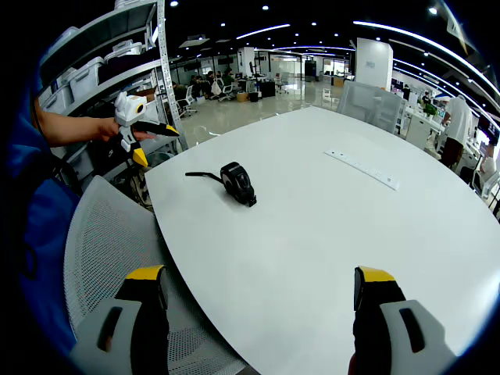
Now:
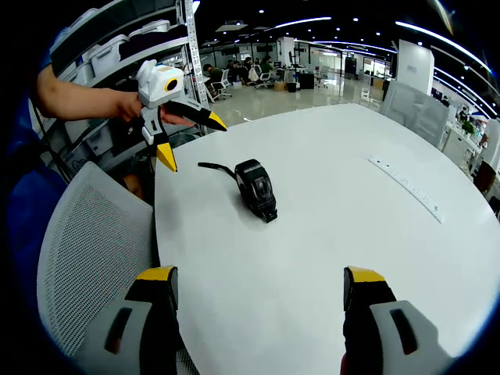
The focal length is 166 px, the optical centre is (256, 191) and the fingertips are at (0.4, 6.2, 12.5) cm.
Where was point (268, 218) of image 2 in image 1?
[250, 204]
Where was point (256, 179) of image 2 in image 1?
[238, 174]
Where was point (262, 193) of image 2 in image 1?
[243, 184]
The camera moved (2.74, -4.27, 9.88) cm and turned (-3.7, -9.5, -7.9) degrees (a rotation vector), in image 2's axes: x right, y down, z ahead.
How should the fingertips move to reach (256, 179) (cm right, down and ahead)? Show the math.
Same point in image 1: (238, 174)
Lens distortion: too large to triangulate
Estimated depth ~ 27.0 cm
Right of the camera = (x - centre x) * depth / focal length = (256 - 256) * 27.0 / 166 = 0.0 cm
Down from the camera = (y - centre y) * depth / focal length = (179 - 191) * 27.0 / 166 = -2.0 cm
From the fingertips = (right, down, depth) - fingertips = (0.0, -2.0, 27.0) - (0.4, 6.2, 12.5) = (-0.4, -8.2, 14.5) cm
Would closing now pinch that exact spot? no
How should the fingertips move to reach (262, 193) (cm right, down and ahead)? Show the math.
Same point in image 1: (243, 184)
Lens distortion: small
With the camera's turn undone = (243, 184) rotated by (3.7, 9.5, 7.9) degrees = (272, 173)
Disparity in y = 173 - 193 = -20 px
Pixels from centre = 173 - 191 = -18 px
Depth = (focal length * move down - pixels from centre * move ahead) / disparity = (166 * (-4.27) - (-18) * 9.88) / (-20) = (-708.82 - (-177.84)) / (-20) = -530.98 / (-20) = 26.5 cm
Right of the camera ~ 0.8 cm
Down from the camera ~ 0.3 cm
From the fingertips = (right, down, depth) - fingertips = (0.8, 0.3, 26.5) - (0.4, 6.2, 12.5) = (0.4, -5.9, 14.0) cm
Would closing now pinch that exact spot? no
